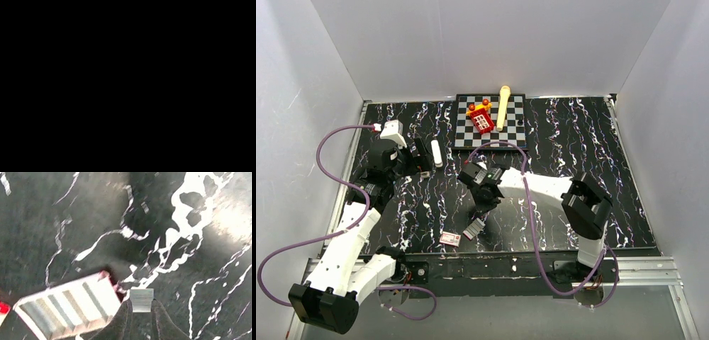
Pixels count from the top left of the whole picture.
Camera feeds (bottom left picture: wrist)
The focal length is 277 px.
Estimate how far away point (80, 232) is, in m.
0.171
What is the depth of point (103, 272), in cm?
18.3
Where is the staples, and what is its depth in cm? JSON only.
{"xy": [141, 296], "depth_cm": 14.8}
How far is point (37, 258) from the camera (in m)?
0.183
